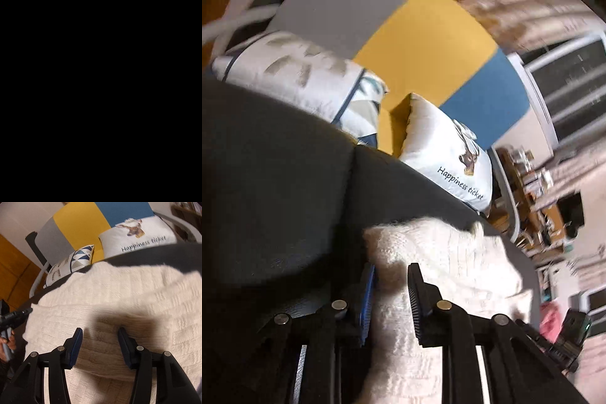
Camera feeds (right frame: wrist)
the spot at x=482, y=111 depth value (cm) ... 74
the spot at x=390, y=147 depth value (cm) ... 59
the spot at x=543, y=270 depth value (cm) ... 211
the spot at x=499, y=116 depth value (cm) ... 77
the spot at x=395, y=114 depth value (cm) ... 71
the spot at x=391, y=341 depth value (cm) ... 10
